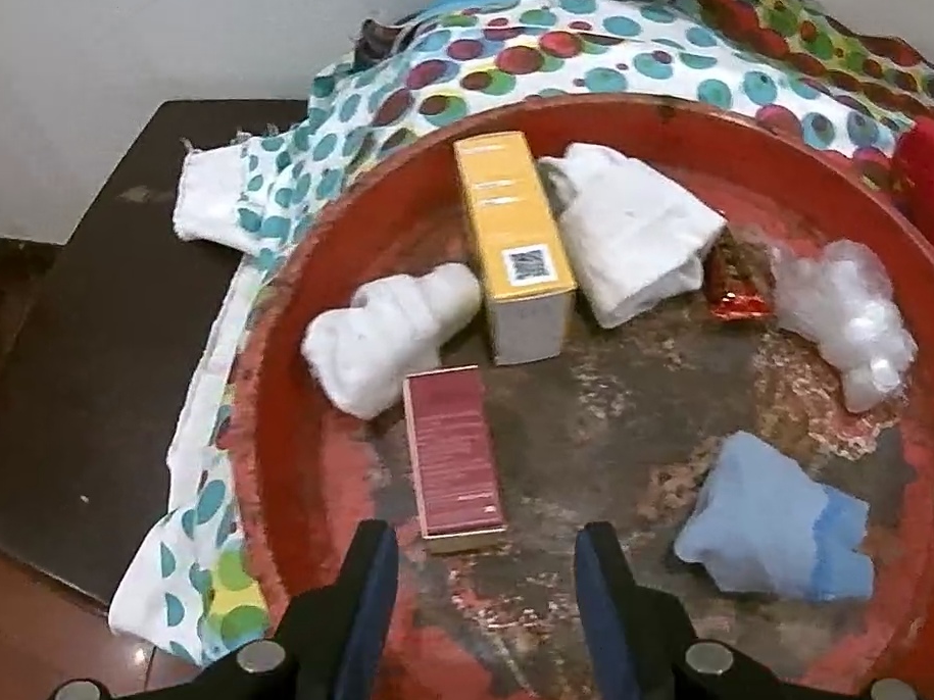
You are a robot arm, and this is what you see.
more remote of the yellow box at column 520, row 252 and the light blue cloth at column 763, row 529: yellow box
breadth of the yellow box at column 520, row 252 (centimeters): 3.3
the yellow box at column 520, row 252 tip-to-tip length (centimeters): 9.8
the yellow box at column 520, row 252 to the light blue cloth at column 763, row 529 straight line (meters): 0.130
